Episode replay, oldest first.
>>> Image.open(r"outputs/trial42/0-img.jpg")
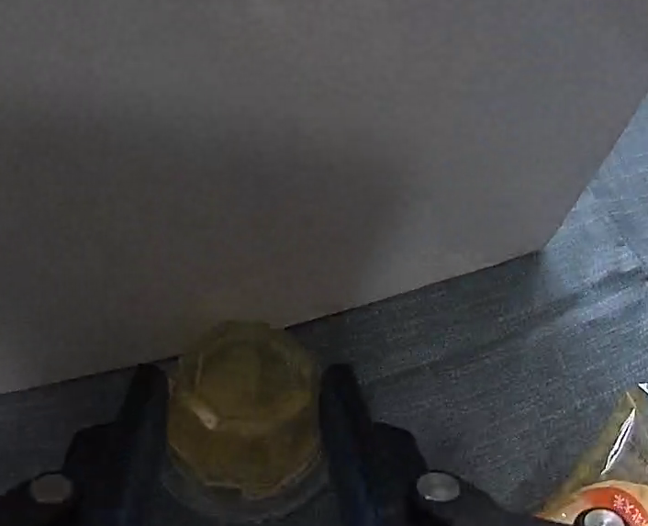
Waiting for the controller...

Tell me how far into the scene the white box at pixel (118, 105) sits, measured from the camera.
6.8 cm
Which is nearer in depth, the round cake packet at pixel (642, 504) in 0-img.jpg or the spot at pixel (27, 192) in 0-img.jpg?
The spot at pixel (27, 192) in 0-img.jpg
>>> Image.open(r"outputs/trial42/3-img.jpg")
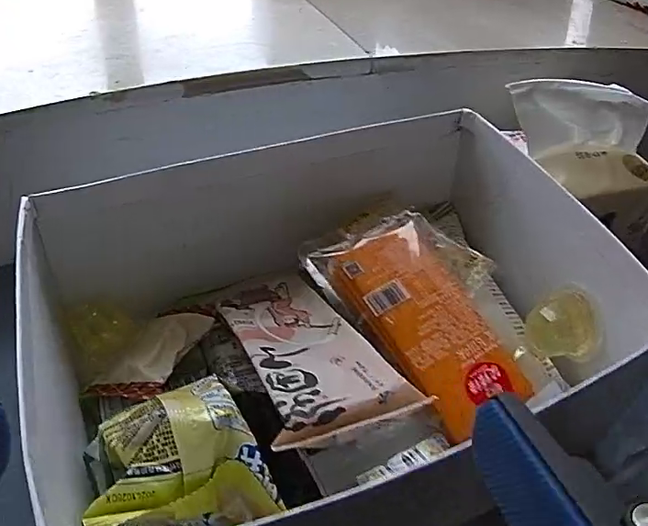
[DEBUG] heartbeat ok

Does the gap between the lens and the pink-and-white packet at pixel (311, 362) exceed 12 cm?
Yes
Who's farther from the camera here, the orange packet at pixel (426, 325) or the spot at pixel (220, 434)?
The orange packet at pixel (426, 325)
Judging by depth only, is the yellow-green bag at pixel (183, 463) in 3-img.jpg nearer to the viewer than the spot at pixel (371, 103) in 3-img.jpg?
Yes
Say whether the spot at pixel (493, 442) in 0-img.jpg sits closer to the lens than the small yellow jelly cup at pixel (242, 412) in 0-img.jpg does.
No
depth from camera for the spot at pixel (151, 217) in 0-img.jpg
8.9 cm
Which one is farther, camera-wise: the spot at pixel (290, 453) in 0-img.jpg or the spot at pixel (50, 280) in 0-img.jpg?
The spot at pixel (290, 453) in 0-img.jpg
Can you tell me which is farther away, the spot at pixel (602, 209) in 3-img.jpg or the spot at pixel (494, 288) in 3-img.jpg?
The spot at pixel (602, 209) in 3-img.jpg
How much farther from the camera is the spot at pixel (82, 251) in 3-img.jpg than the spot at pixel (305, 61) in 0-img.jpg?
23.3 cm
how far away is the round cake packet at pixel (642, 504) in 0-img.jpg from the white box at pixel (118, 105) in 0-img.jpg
14.1 cm
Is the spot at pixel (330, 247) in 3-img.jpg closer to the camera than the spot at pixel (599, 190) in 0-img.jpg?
No
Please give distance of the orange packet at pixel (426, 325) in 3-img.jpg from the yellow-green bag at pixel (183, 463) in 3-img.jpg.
14.4 cm
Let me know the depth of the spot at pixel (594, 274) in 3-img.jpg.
28.8 cm
